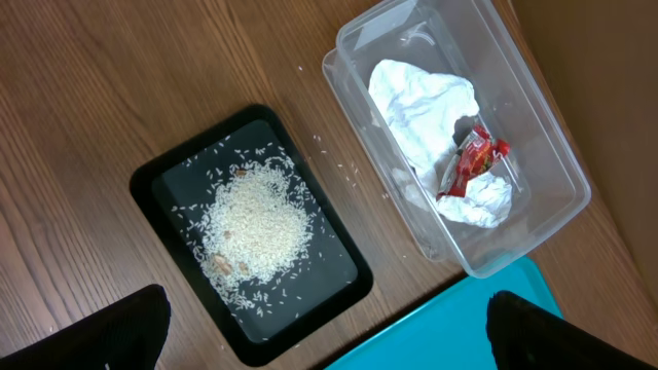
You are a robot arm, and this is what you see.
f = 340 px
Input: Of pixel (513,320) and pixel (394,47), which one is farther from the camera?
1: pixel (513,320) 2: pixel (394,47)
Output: 2: pixel (394,47)
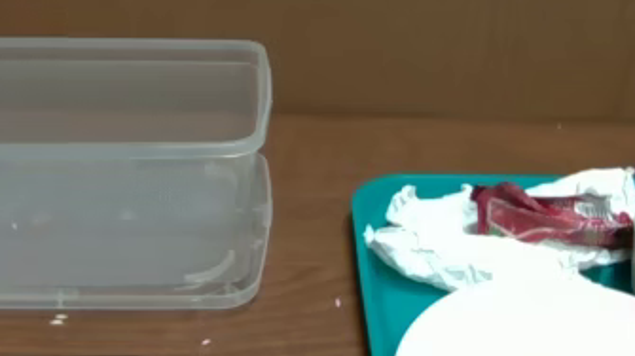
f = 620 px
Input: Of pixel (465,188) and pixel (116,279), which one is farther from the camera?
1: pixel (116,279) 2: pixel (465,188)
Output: 2: pixel (465,188)
